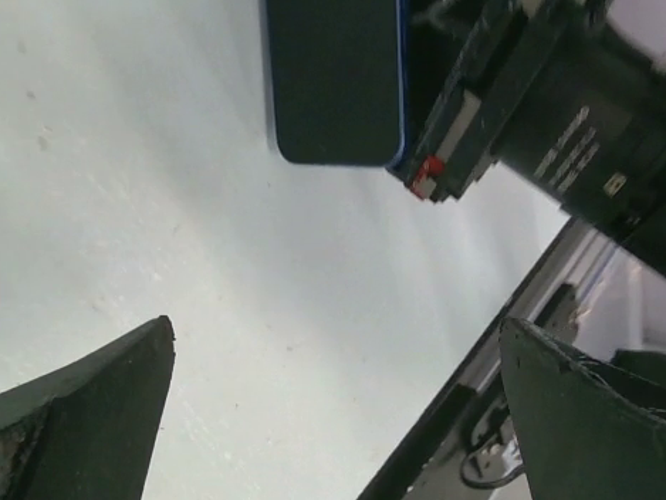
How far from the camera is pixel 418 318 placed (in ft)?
1.238

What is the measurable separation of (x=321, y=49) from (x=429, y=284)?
7.67 inches

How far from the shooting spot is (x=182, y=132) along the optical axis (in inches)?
9.06

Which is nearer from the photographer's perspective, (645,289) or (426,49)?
(426,49)

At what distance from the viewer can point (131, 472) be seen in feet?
0.390

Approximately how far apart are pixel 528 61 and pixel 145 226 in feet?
0.510

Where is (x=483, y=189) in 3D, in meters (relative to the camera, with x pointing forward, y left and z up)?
(0.408, -0.111, 0.044)

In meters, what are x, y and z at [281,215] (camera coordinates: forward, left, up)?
(0.276, 0.025, 0.017)

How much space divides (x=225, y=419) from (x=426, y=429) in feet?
0.633

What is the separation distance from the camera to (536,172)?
205 millimetres

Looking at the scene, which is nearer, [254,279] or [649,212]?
[649,212]

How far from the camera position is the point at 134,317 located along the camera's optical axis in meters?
0.228

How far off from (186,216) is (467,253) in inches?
9.30

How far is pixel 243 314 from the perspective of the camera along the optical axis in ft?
0.880

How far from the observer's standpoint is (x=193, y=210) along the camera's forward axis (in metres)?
0.240

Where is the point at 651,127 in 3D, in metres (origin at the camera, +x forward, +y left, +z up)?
(0.180, -0.104, 0.040)

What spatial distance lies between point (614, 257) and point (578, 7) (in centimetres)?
52.2

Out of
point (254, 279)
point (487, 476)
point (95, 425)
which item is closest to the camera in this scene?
point (95, 425)

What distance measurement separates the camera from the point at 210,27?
23.1 centimetres

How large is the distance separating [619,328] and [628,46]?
1.963 ft

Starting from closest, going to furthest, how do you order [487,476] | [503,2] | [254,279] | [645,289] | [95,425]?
[95,425]
[503,2]
[254,279]
[487,476]
[645,289]

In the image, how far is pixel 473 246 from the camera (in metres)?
0.413

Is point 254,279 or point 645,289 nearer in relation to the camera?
point 254,279
